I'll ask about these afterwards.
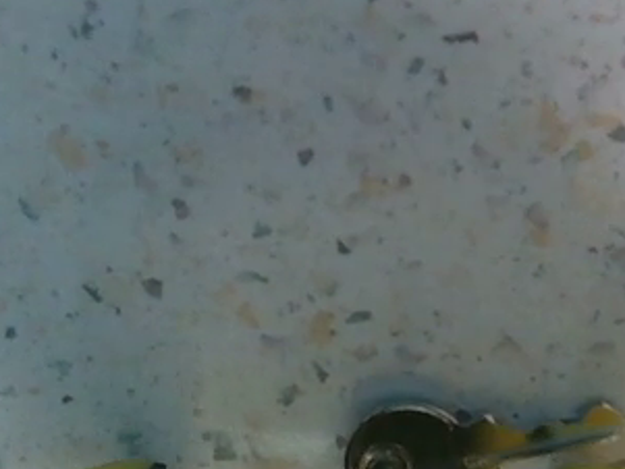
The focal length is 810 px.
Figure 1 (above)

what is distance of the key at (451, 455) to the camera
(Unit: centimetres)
~8.9 centimetres
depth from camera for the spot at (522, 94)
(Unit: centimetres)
~7.5 centimetres
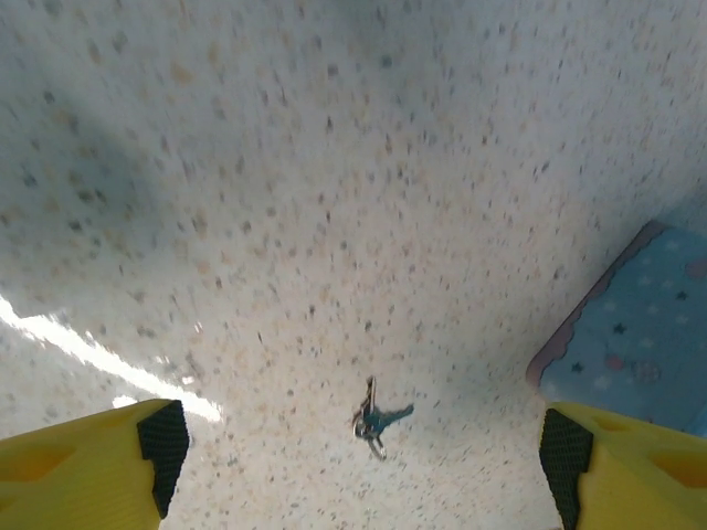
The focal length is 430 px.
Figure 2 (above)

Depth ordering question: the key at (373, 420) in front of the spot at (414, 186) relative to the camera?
no
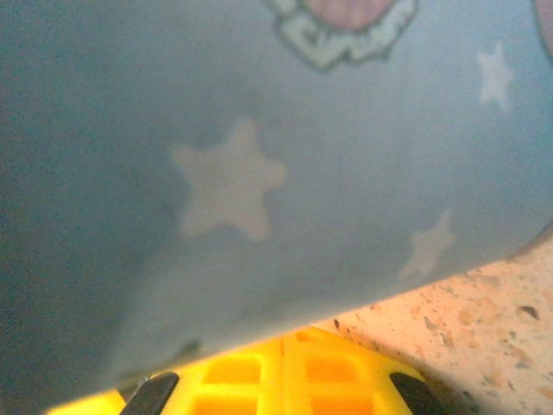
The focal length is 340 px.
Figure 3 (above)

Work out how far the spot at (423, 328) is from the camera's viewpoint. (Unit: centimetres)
~6.5 centimetres
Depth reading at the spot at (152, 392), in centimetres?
~5.8 centimetres
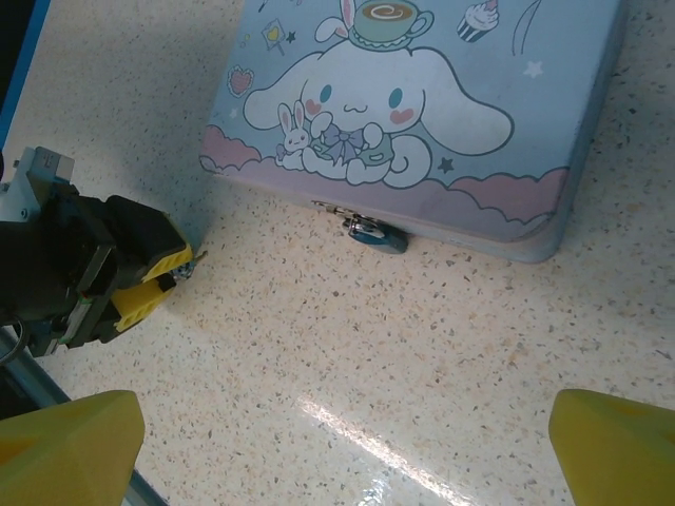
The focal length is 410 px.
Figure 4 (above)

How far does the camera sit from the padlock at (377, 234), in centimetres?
~20.5 centimetres
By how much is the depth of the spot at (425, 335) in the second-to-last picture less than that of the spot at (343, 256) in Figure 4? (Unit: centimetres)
18.6 centimetres
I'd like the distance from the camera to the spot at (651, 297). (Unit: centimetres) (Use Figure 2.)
~22.8 centimetres
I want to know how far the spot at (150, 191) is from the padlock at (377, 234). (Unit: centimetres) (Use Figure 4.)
~24.7 centimetres
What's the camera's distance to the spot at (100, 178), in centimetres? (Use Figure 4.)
~40.7 centimetres
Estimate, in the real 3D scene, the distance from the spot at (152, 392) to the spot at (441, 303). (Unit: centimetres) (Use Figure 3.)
~5.4 centimetres
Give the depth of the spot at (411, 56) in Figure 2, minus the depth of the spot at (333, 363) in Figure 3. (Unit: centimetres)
6.7 centimetres
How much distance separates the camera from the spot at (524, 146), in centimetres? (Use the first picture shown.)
~7.7 centimetres
